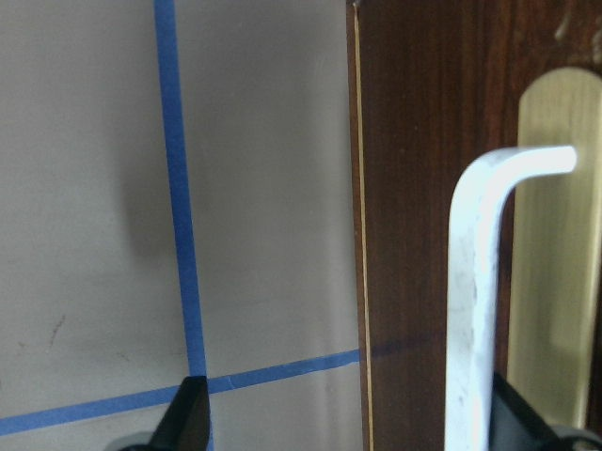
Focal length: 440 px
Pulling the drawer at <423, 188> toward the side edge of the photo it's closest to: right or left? right
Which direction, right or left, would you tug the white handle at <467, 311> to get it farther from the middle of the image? right
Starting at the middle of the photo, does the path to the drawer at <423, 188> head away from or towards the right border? towards
